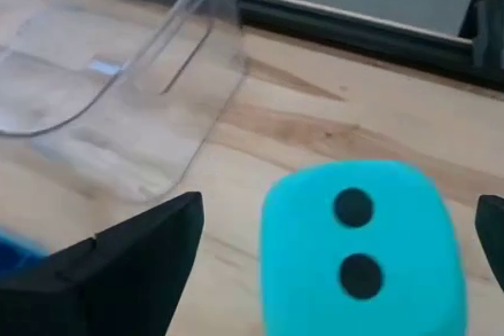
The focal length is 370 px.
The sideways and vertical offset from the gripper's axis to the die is 11 mm to the right and 41 mm down.
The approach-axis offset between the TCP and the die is 17 mm.
